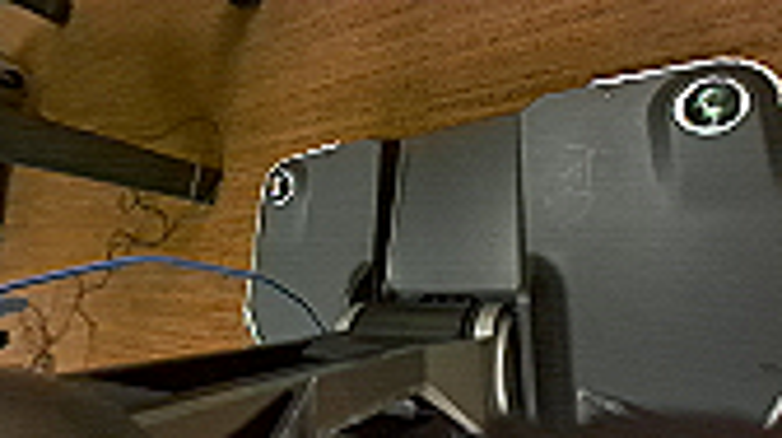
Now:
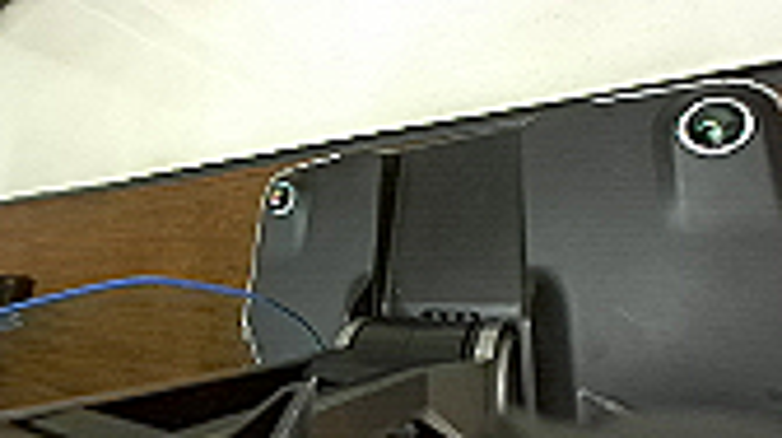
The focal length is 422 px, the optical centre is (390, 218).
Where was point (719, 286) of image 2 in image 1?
[715, 264]
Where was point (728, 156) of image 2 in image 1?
[724, 135]
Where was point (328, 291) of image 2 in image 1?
[329, 278]
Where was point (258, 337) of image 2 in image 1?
[258, 321]
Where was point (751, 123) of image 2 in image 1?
[747, 101]
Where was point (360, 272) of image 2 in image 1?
[361, 259]
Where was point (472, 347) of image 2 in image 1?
[472, 324]
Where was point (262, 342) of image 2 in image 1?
[262, 326]
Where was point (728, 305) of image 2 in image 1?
[724, 282]
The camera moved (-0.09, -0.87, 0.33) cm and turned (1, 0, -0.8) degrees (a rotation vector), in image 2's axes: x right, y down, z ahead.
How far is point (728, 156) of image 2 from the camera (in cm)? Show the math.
Same point in image 1: (724, 135)
Lens distortion: small
Without the rotation = (724, 135) rotated by (-1, 0, 0.8) degrees = (724, 147)
Parallax in y = 147 - 156 = -9 px, too small to triangulate
Depth by eye ≈ 38.0 cm
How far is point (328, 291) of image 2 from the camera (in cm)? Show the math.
Same point in image 1: (329, 278)
Lens distortion: small
Without the rotation = (329, 278) rotated by (-1, 0, 0.8) degrees = (328, 285)
Parallax in y = 285 - 291 = -6 px, too small to triangulate
Depth by eye ≈ 57.0 cm
